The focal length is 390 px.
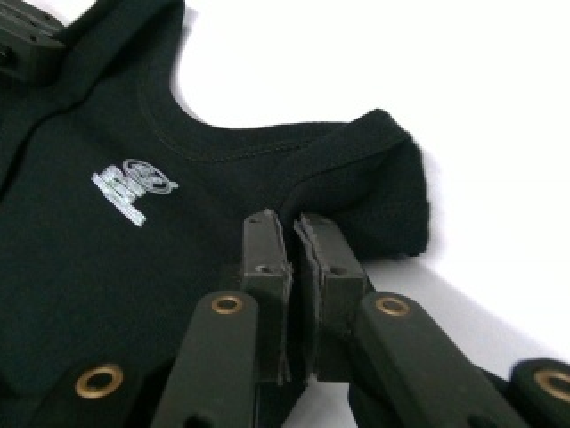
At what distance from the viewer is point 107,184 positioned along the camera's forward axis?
150 millimetres

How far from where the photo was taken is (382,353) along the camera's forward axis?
61mm

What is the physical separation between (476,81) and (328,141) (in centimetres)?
8.0

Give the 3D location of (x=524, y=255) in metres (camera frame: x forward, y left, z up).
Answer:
(0.123, -0.071, -0.013)

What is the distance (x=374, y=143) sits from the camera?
0.10 m

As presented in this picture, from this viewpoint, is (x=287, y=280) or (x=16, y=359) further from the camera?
(x=16, y=359)

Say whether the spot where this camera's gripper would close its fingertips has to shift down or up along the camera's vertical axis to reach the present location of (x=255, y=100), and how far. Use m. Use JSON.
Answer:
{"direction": "up", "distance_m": 0.054}

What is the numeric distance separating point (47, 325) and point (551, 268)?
0.16 metres

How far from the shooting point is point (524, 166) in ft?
0.44

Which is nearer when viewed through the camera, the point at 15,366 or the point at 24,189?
the point at 15,366

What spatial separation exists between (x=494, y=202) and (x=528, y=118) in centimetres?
3.6

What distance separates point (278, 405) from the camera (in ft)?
0.29

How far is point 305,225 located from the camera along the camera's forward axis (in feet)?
0.32

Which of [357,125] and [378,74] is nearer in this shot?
[357,125]

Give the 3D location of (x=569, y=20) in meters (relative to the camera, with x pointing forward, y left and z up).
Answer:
(0.158, -0.108, 0.074)

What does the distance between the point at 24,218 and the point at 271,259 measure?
130 mm

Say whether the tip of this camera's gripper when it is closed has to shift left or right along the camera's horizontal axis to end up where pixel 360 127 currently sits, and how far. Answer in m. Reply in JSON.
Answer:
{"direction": "right", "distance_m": 0.022}

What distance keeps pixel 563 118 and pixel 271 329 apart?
0.420ft

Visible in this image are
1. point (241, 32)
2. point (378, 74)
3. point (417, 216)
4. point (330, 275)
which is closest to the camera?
point (330, 275)

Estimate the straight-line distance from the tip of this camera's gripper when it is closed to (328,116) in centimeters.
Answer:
6.3

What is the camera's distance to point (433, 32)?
165mm

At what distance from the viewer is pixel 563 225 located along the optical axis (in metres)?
0.12

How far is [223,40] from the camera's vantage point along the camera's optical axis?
0.596 feet

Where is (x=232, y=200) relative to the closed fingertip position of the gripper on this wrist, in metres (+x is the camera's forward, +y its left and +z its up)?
(0.017, 0.016, 0.011)

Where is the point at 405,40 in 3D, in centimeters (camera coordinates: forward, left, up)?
(16.6, -4.9, 7.2)

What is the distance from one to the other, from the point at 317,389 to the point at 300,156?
61mm

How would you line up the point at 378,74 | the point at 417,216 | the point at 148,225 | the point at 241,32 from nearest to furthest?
1. the point at 417,216
2. the point at 148,225
3. the point at 378,74
4. the point at 241,32
